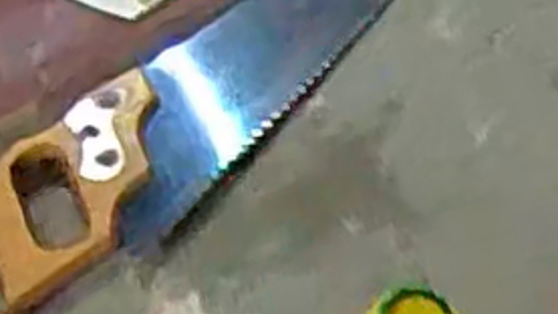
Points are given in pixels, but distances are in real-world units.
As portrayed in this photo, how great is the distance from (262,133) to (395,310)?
0.288 metres

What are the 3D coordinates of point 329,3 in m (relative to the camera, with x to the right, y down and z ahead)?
(0.032, -0.098, 0.779)

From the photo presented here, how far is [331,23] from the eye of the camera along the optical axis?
773 millimetres

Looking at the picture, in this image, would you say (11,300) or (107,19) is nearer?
(11,300)

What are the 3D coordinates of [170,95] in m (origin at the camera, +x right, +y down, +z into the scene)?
(-0.066, -0.037, 0.751)

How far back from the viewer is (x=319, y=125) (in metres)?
0.744

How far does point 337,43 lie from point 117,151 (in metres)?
0.153

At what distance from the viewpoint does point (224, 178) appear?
732 millimetres

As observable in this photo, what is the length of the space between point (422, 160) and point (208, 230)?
133 millimetres

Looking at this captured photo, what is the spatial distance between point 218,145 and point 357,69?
9.9cm

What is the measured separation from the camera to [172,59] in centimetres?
76.3

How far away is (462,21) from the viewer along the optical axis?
2.590 ft

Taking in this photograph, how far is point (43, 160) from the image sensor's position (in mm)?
733

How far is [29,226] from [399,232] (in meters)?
0.214

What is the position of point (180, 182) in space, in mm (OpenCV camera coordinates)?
(-58, 15, 728)

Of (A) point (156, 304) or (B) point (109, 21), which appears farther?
(B) point (109, 21)

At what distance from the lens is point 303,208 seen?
721 mm

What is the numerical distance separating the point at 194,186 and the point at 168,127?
0.133 ft

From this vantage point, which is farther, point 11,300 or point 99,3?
point 99,3

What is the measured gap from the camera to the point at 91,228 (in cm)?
71.4

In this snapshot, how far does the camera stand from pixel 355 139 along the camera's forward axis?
29.05 inches
